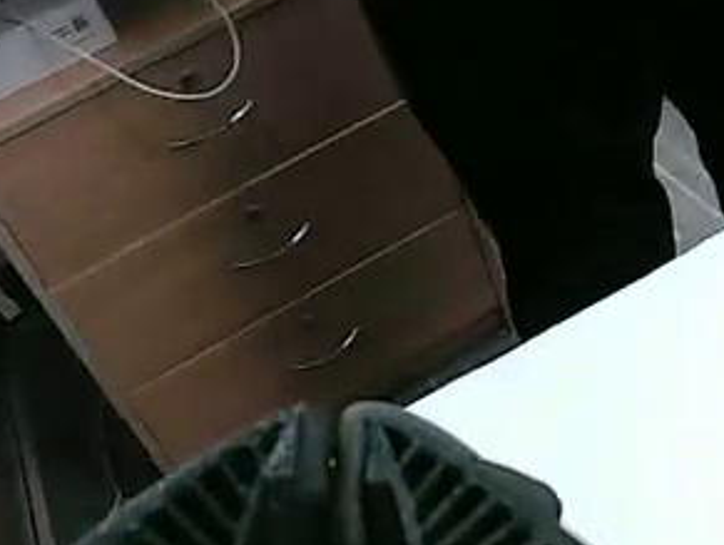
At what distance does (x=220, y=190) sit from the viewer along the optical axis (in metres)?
1.346

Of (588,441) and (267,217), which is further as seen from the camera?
(267,217)

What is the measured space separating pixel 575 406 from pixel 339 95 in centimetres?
85.6

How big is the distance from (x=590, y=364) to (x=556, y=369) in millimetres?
17

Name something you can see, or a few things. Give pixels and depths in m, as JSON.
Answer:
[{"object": "white table", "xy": [722, 486], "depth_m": 0.480}]

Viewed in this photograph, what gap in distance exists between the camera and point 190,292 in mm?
1405

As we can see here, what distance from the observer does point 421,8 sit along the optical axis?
0.805 meters

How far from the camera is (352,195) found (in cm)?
141.7

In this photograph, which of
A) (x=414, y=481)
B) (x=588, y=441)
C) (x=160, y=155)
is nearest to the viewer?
(x=414, y=481)

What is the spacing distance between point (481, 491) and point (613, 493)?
40.8cm

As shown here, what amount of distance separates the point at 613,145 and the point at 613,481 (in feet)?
1.469

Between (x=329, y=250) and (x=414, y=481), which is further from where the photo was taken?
(x=329, y=250)

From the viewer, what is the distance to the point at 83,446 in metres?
1.827

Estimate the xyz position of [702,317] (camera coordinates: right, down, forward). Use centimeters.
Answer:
(17.0, 2.2, 55.5)

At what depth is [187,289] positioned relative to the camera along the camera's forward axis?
140.1 cm

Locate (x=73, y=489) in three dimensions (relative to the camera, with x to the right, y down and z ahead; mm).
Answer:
(-446, 335, 1761)

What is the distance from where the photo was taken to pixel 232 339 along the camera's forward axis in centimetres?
146.4

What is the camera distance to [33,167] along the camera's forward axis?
1.251 meters
